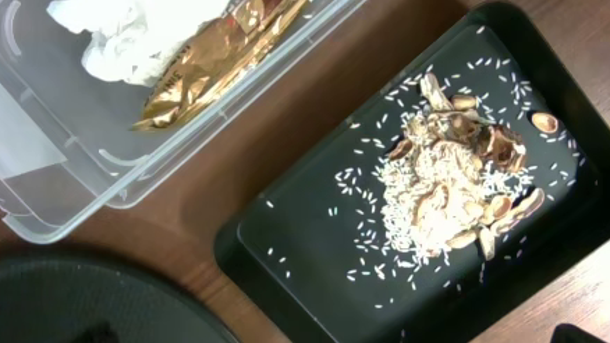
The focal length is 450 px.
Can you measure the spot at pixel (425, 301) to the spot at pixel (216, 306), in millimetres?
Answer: Straight line: 176 millimetres.
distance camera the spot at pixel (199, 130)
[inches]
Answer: Approximately 13.8 inches.
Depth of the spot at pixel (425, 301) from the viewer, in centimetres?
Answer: Around 36.8 centimetres.
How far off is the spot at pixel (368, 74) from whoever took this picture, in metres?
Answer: Close to 0.340 metres.
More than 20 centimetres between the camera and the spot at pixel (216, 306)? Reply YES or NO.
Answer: YES
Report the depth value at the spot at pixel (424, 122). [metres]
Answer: Somewhere near 0.338 metres.
